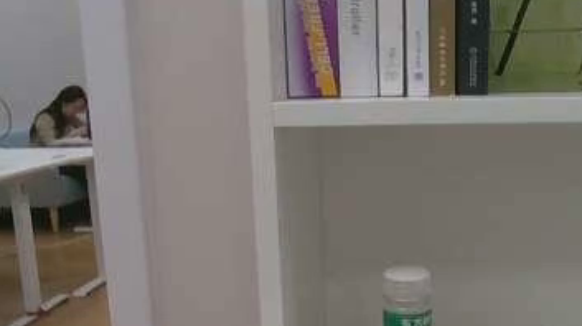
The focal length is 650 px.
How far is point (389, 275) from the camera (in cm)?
52.4
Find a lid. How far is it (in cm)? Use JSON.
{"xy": [406, 284], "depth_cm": 51.8}
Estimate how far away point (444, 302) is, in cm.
73.5
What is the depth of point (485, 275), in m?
0.729
